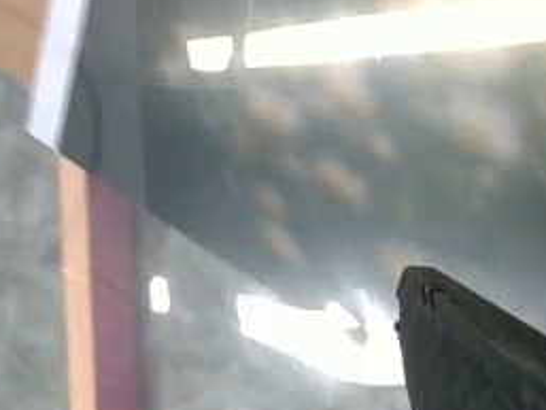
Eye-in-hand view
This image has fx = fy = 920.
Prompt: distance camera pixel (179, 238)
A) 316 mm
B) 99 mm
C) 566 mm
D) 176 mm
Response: A

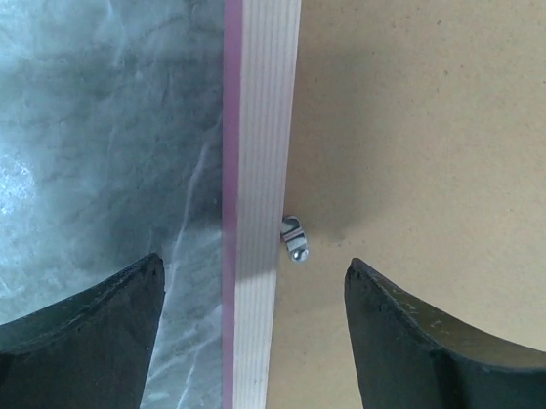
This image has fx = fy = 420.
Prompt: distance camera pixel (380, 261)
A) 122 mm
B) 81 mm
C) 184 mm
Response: C

